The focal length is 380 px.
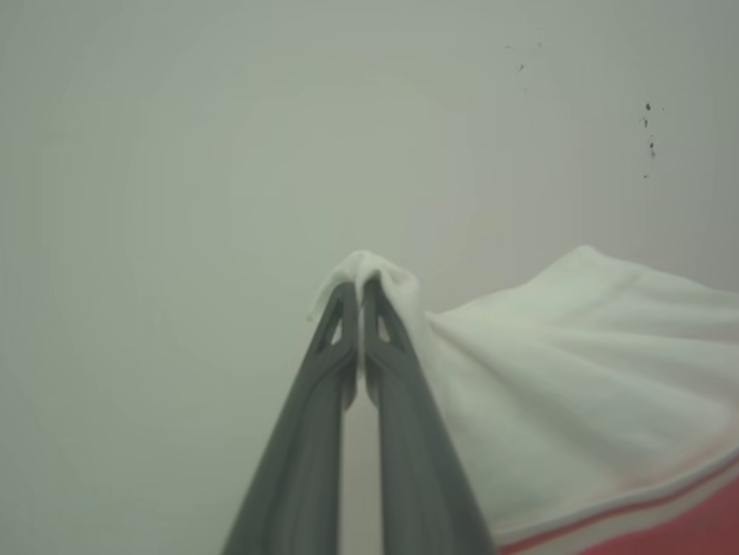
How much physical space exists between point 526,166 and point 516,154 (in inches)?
0.64

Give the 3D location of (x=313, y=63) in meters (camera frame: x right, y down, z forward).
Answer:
(-0.052, -0.198, 0.340)

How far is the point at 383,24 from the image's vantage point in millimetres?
347

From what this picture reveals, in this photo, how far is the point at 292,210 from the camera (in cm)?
35.0

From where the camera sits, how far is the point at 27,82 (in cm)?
31.8

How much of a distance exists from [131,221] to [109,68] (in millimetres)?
137

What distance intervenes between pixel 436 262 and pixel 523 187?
113 millimetres

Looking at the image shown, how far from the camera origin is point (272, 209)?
0.350m

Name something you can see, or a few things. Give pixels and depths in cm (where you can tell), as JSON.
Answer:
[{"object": "garment", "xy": [603, 385]}, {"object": "pale wall", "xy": [117, 153], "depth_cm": 33.1}]

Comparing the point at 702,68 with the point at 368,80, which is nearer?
the point at 368,80

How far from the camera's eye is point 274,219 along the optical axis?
13.92 inches

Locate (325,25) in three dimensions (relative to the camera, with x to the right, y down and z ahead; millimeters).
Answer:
(-41, -235, 342)

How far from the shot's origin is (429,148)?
0.352 m

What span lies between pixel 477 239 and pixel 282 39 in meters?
0.263

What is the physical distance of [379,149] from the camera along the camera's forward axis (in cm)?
34.9

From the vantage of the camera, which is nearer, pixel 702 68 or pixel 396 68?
pixel 396 68

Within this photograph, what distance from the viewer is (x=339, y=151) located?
0.346 m
